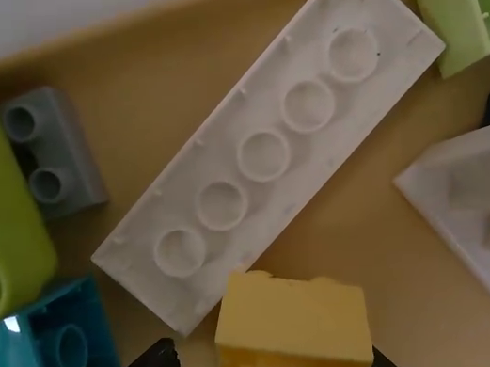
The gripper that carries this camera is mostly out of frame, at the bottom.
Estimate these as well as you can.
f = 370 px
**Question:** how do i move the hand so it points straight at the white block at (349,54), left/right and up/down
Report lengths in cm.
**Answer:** 2.1 cm to the right; 7.1 cm up

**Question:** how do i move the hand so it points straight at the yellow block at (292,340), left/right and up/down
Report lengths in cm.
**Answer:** 0.6 cm to the right; 2.1 cm up

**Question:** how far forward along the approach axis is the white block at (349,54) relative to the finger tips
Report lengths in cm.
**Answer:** ~2.8 cm

